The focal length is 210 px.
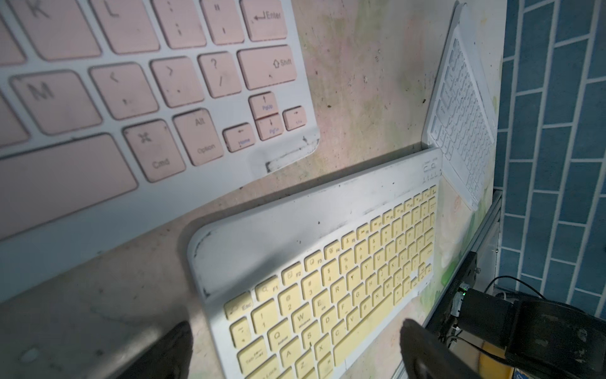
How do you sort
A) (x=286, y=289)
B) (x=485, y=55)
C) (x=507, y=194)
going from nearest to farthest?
(x=286, y=289)
(x=485, y=55)
(x=507, y=194)

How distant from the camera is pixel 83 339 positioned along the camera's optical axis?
73mm

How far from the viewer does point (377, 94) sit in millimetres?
155

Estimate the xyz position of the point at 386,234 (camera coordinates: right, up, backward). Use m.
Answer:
(0.081, -0.027, -0.189)

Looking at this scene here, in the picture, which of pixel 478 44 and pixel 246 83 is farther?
pixel 478 44

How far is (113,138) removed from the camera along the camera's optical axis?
2.78 inches

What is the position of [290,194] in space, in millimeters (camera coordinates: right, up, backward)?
(-4, 4, -120)

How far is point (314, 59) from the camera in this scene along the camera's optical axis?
0.117m

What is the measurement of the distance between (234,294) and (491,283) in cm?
70.5

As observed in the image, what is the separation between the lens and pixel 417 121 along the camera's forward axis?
199mm

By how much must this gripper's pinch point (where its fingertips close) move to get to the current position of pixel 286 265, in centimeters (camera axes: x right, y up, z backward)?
(-0.6, 1.5, -3.0)

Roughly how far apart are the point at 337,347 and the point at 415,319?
6.08 inches

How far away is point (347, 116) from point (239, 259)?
106 millimetres

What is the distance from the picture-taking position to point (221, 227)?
96mm

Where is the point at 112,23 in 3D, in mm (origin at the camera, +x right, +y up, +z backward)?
(-58, 53, -67)

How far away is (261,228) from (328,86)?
0.087 metres

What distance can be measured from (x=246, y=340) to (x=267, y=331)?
13 mm

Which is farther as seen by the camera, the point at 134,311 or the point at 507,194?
the point at 507,194

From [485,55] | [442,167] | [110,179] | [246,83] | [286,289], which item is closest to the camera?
[110,179]

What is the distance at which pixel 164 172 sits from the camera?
0.260ft

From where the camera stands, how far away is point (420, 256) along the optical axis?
0.246 meters

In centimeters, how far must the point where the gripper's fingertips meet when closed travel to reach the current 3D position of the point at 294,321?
4.3

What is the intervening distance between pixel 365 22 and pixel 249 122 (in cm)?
10.8

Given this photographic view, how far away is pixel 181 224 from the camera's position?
0.284 ft

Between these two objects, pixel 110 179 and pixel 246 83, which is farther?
pixel 246 83

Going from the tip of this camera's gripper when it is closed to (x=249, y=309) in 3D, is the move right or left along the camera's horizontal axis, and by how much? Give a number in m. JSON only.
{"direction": "left", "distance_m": 0.025}

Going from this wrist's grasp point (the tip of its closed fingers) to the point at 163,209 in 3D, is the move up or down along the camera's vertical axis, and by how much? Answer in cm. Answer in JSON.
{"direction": "up", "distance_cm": 4.8}
